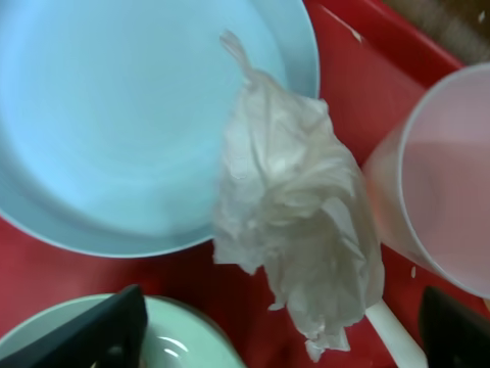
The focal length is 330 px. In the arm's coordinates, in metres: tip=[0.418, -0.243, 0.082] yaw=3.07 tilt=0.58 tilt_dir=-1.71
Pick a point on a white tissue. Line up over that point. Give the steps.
White tissue: at (295, 228)
Spot straight below the gripper: (279, 282)
Offset right in the picture ≈ 0.005 m
Offset up in the picture ≈ 0.021 m
Picture right, in the arm's axes = (cos(yaw), sin(yaw)) = (cos(3.07), sin(3.07)) = (-0.997, 0.072)
Picture up, in the arm's axes = (-sin(yaw), cos(yaw)) = (-0.072, -0.997)
Move = offset right * picture right + offset up * picture up = 0.005 * (-0.997, 0.072) + 0.021 * (-0.072, -0.997) = (-0.006, -0.021) m
Goal = tip + move = (0.418, -0.243) + (-0.006, -0.021) = (0.412, -0.264) m
Distance to move = sqrt((-0.006)^2 + (-0.021)^2) = 0.022 m
Lined up to begin with (within 0.02 m)? 0.022 >= 0.02, so no
